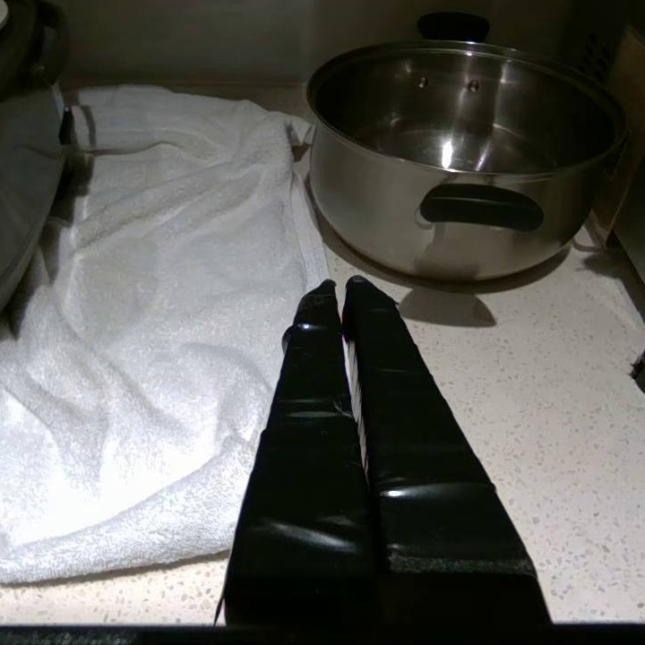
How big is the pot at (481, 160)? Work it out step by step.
True span: about 22.8 cm
Edges: (311, 160), (616, 160)
Span in the image = 616 - 311 = 305 px
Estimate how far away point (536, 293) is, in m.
0.47
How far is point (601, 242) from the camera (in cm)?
50.5
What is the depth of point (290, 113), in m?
0.64
